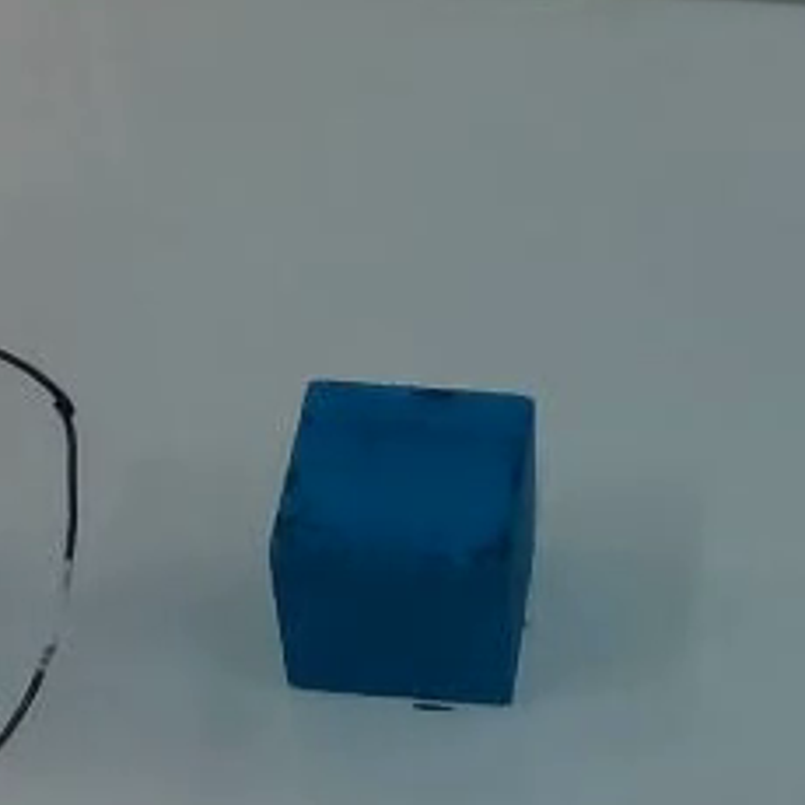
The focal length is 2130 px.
The vector from the whiteboard located at 624,201 to the blue cube located at 407,509 has a length of 0.173 m.
Between the blue cube located at 407,509 and the whiteboard located at 624,201, the one closer to the camera is the blue cube.
From the image, the width of the blue cube located at 407,509 is estimated at 0.052 m.
